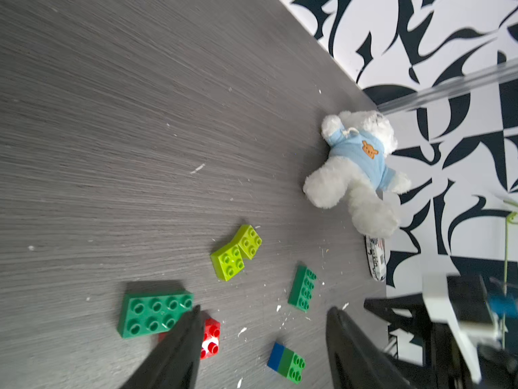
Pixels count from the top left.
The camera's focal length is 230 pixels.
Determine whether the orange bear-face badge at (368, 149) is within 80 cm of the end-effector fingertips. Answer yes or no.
yes
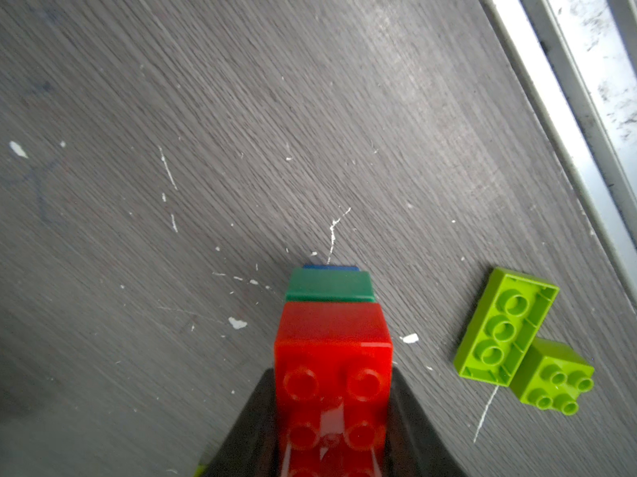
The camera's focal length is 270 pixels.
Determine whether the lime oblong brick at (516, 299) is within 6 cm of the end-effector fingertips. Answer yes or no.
no
